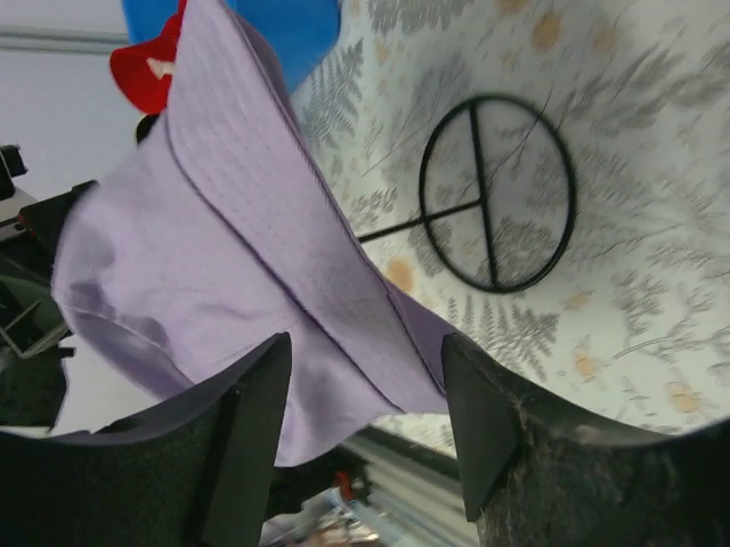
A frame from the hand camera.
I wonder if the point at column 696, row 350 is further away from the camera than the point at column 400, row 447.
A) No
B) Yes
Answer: A
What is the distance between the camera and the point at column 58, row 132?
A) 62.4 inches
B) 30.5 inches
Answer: B
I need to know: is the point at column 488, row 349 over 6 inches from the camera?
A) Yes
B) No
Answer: A
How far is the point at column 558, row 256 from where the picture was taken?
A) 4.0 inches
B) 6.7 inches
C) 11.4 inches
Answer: C
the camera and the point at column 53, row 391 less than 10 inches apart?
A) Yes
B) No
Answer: B
